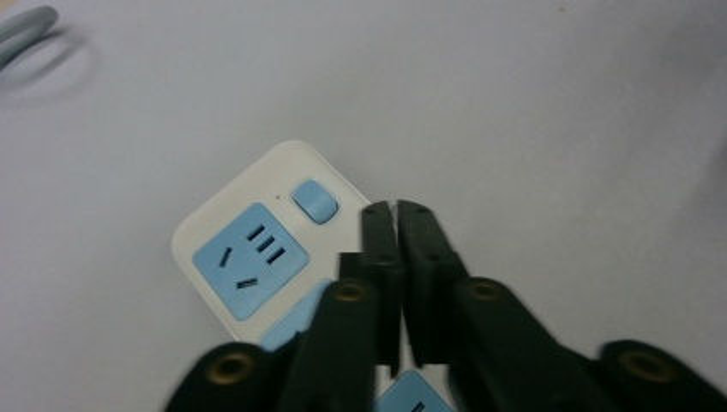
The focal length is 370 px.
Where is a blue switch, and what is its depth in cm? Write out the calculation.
Location: (314, 199)
Opposite edges: (304, 212), (326, 190)
Span in the image = √((326 - 304)² + (212 - 190)²) = 31 px
Real span ≈ 1.2 cm
Distance = focal length × real span / span in the image = 370 × 1.2 / 31 = 14.3 cm
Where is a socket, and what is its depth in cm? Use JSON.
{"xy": [249, 258], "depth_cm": 14.1}
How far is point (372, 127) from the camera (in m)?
0.195
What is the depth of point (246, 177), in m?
0.155
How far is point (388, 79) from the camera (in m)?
0.206
